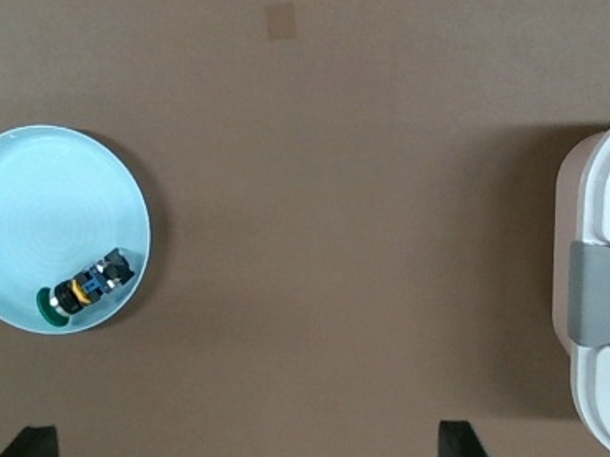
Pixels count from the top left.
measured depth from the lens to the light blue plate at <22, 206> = 56.7 centimeters
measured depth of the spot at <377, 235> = 55.2 centimeters
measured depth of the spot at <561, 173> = 50.5 centimeters
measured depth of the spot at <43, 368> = 59.6 centimeters
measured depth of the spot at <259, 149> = 54.5 centimeters
